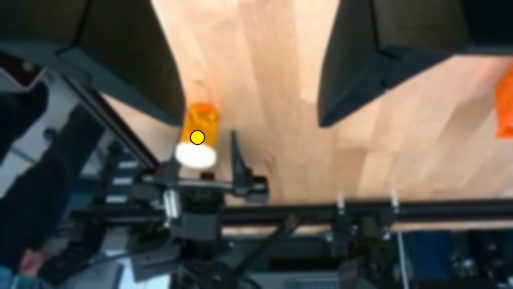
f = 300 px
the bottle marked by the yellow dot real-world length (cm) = 7.8
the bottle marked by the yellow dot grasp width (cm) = 4.1
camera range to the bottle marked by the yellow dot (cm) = 34.2
